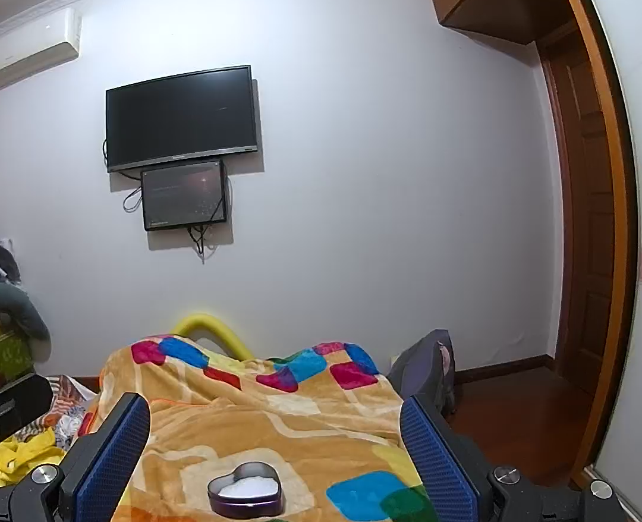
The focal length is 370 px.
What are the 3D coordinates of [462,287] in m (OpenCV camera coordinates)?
(0.764, 0.124, 1.871)

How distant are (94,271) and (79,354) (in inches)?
18.92

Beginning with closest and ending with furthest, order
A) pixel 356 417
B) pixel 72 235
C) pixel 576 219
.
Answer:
pixel 356 417, pixel 72 235, pixel 576 219

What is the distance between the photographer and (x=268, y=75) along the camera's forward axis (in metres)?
1.635

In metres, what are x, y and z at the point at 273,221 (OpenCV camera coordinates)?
(-0.217, -0.186, 1.703)

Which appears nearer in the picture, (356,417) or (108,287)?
(356,417)

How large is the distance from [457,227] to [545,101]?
1070mm

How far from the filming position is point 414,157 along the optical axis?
1.766 metres

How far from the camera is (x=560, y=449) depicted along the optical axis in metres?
1.207

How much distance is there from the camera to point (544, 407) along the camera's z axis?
156.5 cm

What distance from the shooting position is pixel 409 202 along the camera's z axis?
1783 mm

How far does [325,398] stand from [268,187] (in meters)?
1.088

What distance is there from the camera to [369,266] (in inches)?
70.31

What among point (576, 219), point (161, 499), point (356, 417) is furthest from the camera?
point (576, 219)

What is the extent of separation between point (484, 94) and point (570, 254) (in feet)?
3.335

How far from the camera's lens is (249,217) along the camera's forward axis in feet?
5.532

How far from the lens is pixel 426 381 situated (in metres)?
1.547

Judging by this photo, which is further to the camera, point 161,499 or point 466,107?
point 466,107

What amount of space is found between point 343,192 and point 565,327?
5.062 feet

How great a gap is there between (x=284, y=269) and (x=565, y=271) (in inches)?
64.89

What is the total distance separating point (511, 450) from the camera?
127.3cm

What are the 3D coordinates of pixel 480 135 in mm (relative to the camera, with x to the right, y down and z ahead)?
(885, -696, 1805)

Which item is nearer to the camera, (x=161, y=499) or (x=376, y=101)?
(x=161, y=499)
